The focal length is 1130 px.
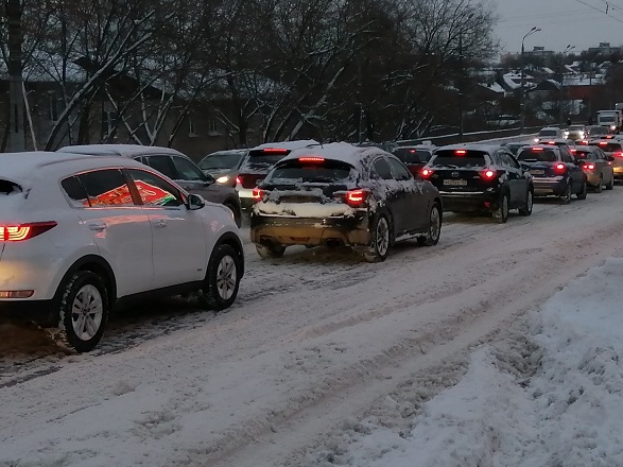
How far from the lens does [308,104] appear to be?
54.0 meters

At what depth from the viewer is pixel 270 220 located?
16212 mm

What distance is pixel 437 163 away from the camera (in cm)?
2455

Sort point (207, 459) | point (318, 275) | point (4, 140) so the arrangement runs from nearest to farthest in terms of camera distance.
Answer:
point (207, 459) → point (318, 275) → point (4, 140)

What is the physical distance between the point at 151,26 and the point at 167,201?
2639 cm

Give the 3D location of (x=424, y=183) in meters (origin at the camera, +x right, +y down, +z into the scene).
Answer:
(1.87, -0.83, 18.99)

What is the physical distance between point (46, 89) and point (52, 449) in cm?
3530

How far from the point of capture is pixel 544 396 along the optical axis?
825cm

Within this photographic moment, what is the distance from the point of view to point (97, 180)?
10.4 m

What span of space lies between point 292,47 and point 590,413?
45.1 metres

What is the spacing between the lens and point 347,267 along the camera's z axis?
15.9 meters

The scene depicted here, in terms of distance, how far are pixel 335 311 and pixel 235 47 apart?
112 feet

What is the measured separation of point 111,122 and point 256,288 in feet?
90.0

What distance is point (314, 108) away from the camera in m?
53.1

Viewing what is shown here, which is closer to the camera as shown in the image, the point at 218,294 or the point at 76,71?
the point at 218,294

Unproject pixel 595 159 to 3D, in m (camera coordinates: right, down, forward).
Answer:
(9.14, -2.34, 36.87)

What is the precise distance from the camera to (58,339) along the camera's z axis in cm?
951

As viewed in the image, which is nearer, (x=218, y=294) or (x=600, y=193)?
(x=218, y=294)

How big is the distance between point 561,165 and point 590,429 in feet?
81.0

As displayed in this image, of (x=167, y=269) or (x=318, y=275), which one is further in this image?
(x=318, y=275)

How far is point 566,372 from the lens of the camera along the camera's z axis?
8.71 meters

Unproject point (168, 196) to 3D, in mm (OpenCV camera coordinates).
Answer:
(-1455, -369, 11462)

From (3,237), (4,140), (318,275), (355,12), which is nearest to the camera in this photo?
(3,237)
